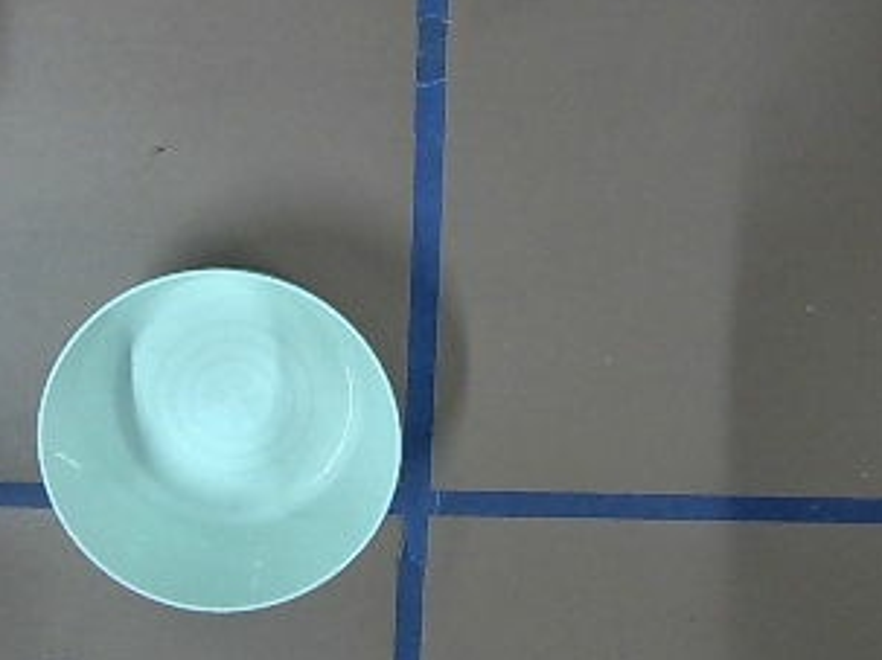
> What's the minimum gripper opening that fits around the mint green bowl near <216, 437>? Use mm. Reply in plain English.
Edge to edge, the mint green bowl near <216, 437> spans 120 millimeters.
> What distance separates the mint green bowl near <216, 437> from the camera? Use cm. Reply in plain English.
In camera coordinates, the mint green bowl near <216, 437> has a depth of 48.5 centimeters.
